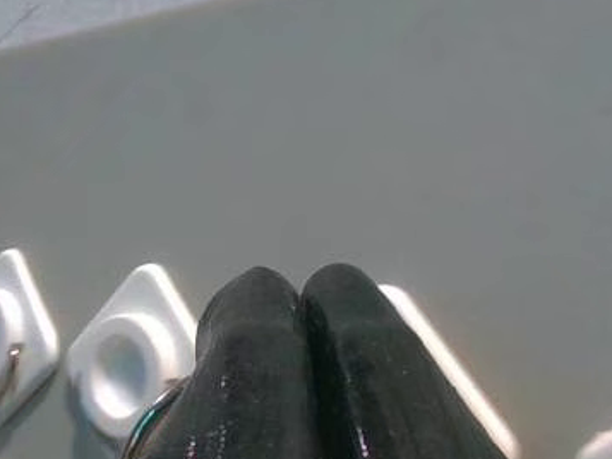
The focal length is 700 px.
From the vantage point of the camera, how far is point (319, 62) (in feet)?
0.497

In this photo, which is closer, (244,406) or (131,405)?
(244,406)

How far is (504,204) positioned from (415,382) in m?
0.062

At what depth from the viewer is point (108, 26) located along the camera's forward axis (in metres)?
0.195

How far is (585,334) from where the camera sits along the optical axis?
0.112 m

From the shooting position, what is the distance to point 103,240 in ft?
0.598

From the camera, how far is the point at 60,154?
200mm

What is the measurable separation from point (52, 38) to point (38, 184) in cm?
4.5

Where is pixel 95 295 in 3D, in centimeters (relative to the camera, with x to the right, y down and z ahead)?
(-5.6, 1.8, 18.1)

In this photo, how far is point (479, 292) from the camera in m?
0.122

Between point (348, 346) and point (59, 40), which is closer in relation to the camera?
point (348, 346)

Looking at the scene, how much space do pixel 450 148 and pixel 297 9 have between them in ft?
0.169

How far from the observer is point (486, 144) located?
127mm

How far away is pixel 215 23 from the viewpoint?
17.1 centimetres

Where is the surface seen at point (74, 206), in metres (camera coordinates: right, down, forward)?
(-0.065, -0.006, 0.192)

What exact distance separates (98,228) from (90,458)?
0.061 metres

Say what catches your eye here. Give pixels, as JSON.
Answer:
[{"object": "silver key ring", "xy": [127, 453]}]
